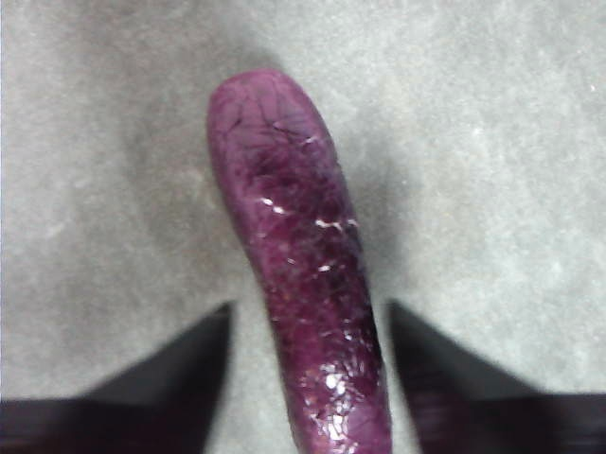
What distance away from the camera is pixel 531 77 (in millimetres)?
172

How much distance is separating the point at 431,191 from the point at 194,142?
0.091 metres

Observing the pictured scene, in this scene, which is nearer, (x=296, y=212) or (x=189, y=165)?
(x=296, y=212)

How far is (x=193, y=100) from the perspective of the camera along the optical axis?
0.156 metres

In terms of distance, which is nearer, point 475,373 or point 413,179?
point 475,373

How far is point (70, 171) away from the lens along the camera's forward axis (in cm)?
14.8

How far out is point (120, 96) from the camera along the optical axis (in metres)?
0.152

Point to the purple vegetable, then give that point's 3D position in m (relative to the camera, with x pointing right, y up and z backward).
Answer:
(304, 274), at (-0.002, -0.013, -0.119)

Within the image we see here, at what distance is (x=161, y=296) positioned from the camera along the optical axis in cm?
14.9

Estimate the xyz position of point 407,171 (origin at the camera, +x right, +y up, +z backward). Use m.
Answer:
(0.038, 0.022, -0.166)

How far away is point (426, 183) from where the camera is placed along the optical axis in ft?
0.545

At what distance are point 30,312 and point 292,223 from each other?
95mm

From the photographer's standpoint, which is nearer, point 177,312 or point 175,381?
point 175,381

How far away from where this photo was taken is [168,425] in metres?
0.087

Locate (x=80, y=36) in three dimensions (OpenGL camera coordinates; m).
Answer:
(-0.081, 0.067, -0.152)

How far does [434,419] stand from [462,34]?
14.5 centimetres

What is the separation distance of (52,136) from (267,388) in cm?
11.4

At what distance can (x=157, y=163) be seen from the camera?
15.2 cm
